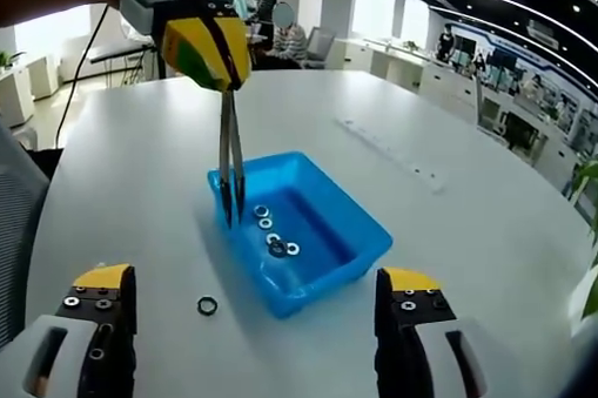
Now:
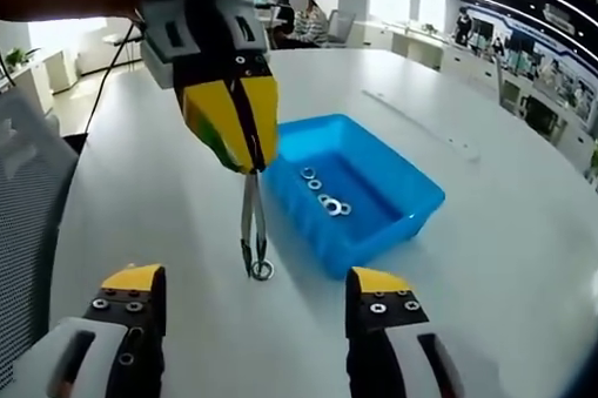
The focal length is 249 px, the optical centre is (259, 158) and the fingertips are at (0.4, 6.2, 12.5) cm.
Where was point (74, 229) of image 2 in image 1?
[47, 244]
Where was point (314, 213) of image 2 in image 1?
[261, 253]
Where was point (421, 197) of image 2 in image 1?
[369, 241]
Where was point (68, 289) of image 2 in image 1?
[42, 300]
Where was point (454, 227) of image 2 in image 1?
[413, 261]
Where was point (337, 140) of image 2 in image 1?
[292, 177]
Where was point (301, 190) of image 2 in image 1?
[251, 229]
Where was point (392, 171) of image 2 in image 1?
[343, 213]
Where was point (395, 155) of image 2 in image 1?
[346, 197]
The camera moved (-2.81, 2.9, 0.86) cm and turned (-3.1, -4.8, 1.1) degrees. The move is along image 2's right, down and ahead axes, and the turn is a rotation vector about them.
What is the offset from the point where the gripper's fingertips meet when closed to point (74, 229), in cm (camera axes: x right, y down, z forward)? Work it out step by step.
Match in image 1: (47, 244)
Lens distortion: too large to triangulate
Estimated depth ~ 20.4 cm
Right of the camera ~ -19.7 cm
Down from the camera ~ 7.6 cm
Offset = (right, down, depth) - fingertips = (-19.7, 7.6, 20.4) - (0.4, 6.2, 12.5) = (-20.1, 1.4, 7.9) cm
Between the fingers? no
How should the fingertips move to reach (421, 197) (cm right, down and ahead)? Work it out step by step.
Match in image 1: (369, 241)
Lens distortion: too large to triangulate
Estimated depth ~ 19.8 cm
Right of the camera ~ 15.4 cm
Down from the camera ~ 3.7 cm
Offset = (right, down, depth) - fingertips = (15.4, 3.7, 19.8) - (0.4, 6.2, 12.5) = (15.0, -2.5, 7.3) cm
Between the fingers? no
